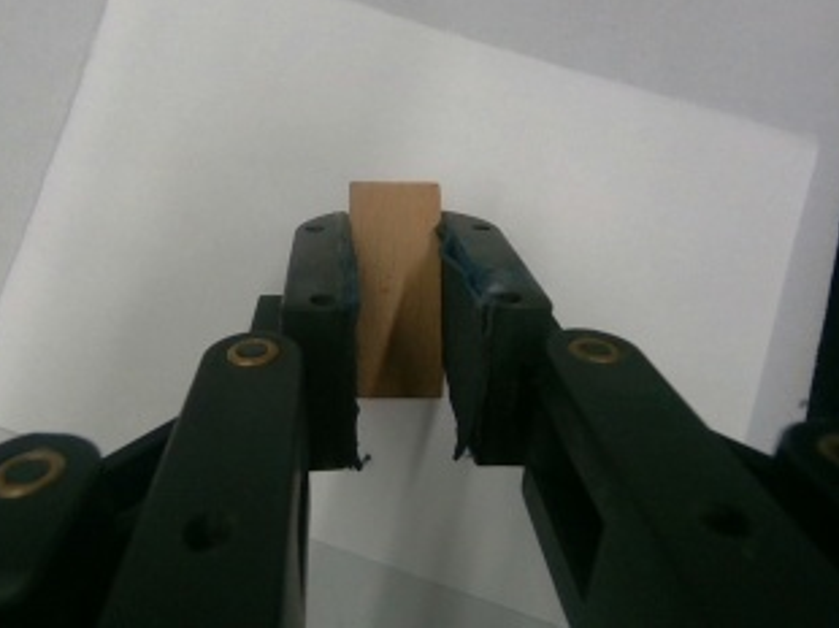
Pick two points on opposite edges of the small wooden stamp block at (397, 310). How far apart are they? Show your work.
Real size ~ 3.7 cm
Opposite edges: (394, 181), (399, 395)
Size in pixels = sqrt((399 - 394)**2 + (395 - 181)**2) = 214 px
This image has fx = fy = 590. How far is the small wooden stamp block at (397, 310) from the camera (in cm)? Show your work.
Distance = focal length * real size / size in pixels = 590 * 3.7 / 214 = 10.2 cm
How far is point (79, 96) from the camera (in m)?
0.125
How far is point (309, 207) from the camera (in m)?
0.120
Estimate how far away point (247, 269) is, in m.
0.119
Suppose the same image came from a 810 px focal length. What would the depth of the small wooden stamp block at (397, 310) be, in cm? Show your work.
Distance = focal length * real size / size in pixels = 810 * 3.7 / 214 = 14.0 cm
